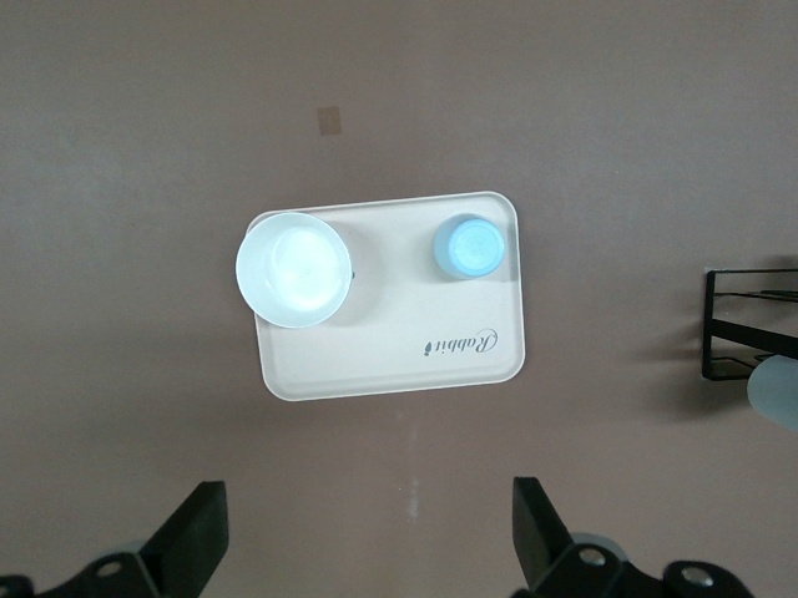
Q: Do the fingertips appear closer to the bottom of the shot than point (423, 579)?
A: no
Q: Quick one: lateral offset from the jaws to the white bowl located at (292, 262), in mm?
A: left by 113
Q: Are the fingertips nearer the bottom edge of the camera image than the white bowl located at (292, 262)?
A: yes
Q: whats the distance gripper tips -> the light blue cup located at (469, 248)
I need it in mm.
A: 328
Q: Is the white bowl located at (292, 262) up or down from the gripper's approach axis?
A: up
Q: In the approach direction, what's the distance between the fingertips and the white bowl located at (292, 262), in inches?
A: 15.0
